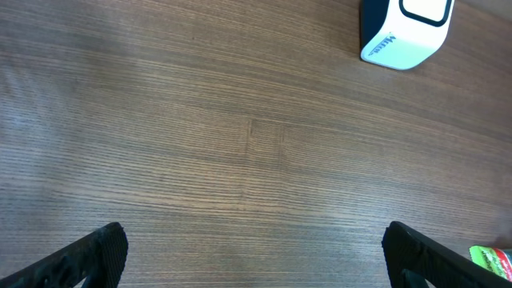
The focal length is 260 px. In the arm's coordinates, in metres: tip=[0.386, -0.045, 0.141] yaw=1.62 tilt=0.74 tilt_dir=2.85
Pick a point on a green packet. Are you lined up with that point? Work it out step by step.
Green packet: pixel (491, 258)
Going straight down, the gripper lands at: (206, 218)
Gap right in the picture ≈ 0.351 m
Gap up in the picture ≈ -0.048 m
Picture right, in the arm's axes = (cos(yaw), sin(yaw)) = (cos(1.62), sin(1.62)) = (-0.049, 0.999)
Picture up, in the arm's axes = (-sin(yaw), cos(yaw)) = (-0.999, -0.049)
Move = gap right * picture right + gap up * picture up = 0.351 * (-0.049, 0.999) + (-0.048) * (-0.999, -0.049) = (0.031, 0.353) m
Goal = tip + move = (0.386, -0.045) + (0.031, 0.353) = (0.417, 0.308) m
Length of the move = sqrt(0.031^2 + 0.353^2) = 0.354 m
Lined up (within 0.02 m)? 0.354 >= 0.02, so no
